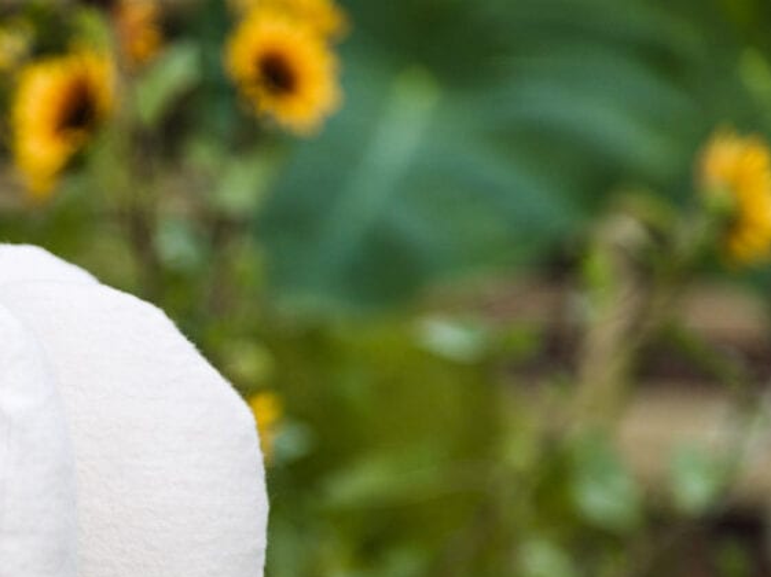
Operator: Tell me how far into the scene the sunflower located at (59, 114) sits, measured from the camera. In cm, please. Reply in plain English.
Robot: Its depth is about 115.2 cm.
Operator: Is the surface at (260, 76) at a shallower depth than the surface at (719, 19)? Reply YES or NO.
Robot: YES.
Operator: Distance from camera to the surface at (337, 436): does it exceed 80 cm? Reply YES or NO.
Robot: YES.
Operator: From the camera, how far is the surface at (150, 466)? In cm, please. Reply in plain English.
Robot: Estimated at 66.1 cm.
